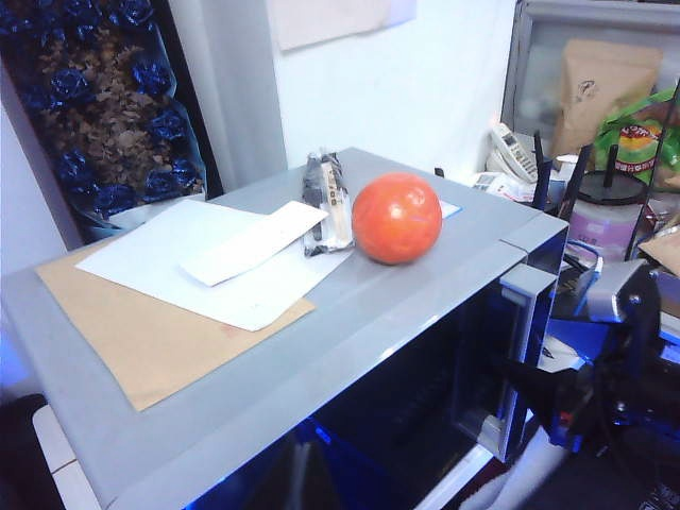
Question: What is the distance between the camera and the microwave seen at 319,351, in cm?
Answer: 34.0 cm.

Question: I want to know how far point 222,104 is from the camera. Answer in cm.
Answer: 83.8 cm.

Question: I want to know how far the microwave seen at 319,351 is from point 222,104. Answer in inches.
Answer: 24.8 in.

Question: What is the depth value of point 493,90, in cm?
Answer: 105.8 cm.

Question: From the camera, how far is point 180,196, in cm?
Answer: 68.8 cm.

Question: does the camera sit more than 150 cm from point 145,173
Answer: No.

